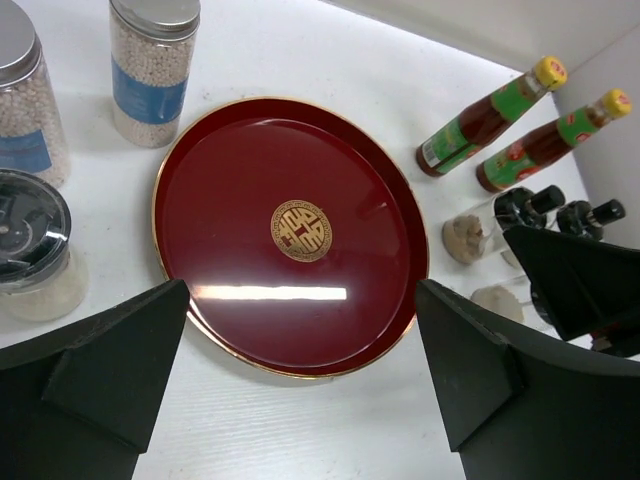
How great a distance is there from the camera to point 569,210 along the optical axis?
1.539 feet

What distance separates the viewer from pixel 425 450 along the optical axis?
0.399 m

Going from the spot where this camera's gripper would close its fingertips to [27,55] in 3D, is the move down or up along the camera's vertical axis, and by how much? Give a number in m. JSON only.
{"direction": "up", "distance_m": 0.122}

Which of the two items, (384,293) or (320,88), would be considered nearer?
(384,293)

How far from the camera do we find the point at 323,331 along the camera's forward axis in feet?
1.284

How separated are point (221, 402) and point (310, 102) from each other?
0.357 metres

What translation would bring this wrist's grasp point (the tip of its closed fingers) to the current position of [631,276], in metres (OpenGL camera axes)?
(0.187, -0.001, -0.070)

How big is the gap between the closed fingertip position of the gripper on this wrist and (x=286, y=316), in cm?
23.7

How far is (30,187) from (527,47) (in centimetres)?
81.8

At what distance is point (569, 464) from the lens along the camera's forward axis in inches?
2.52

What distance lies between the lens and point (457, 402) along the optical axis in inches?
4.21

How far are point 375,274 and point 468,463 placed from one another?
34.3 centimetres

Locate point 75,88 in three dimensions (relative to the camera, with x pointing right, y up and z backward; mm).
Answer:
(-225, 149, -366)

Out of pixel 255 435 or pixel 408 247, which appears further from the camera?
pixel 408 247

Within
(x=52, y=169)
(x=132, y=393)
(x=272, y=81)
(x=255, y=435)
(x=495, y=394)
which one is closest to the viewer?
(x=495, y=394)

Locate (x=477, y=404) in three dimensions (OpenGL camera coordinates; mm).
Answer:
(40, -38, -94)

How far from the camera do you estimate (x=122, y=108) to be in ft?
1.101

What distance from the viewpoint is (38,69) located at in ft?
0.751

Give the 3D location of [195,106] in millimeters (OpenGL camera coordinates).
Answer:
(-125, 148, -415)

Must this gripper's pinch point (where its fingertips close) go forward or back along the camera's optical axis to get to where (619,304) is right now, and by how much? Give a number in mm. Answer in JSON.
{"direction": "forward", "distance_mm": 76}

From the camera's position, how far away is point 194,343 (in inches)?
13.34

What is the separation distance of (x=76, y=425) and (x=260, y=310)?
28.9 cm

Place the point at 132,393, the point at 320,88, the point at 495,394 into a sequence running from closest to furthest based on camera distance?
the point at 495,394, the point at 132,393, the point at 320,88

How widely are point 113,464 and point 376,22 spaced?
2.152 ft

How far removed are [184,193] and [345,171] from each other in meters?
0.192

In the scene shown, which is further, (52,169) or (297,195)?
(297,195)

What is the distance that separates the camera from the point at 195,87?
42.2 centimetres
